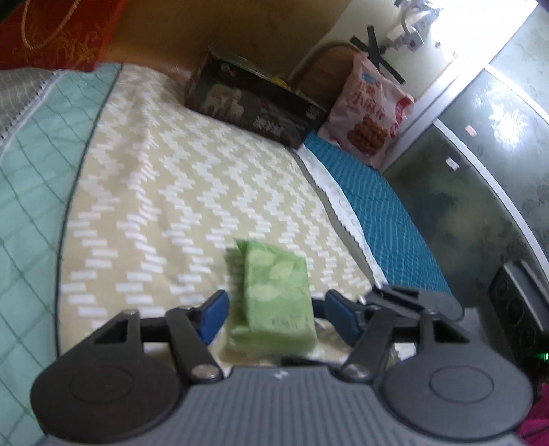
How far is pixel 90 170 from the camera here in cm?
14.3

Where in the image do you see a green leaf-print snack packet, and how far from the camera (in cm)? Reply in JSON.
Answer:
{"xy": [274, 288], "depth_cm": 14.9}

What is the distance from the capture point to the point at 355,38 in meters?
0.412

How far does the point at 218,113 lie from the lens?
0.308 m

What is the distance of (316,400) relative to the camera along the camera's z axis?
0.162ft

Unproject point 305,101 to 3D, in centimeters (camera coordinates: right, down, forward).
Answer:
(3.6, -19.2, 33.3)

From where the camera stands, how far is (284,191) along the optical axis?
28.0 cm

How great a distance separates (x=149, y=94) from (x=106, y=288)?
24.9 cm

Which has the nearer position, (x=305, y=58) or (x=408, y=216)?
(x=305, y=58)

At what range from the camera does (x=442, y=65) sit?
51.0 cm

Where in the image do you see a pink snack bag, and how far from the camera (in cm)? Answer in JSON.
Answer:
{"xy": [370, 113], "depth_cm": 48.1}

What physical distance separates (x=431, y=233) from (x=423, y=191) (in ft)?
0.387

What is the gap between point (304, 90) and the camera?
48.3 cm

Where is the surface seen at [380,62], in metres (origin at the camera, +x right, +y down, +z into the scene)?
(0.237, -0.410, 0.474)

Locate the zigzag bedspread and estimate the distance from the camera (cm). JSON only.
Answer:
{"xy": [171, 192], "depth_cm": 18.3}

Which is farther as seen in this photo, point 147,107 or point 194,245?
point 147,107

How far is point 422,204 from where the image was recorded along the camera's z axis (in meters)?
0.631

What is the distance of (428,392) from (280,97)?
14.03 inches

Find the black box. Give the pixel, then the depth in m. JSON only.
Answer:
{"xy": [254, 103], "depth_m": 0.313}

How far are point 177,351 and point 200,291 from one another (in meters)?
0.083
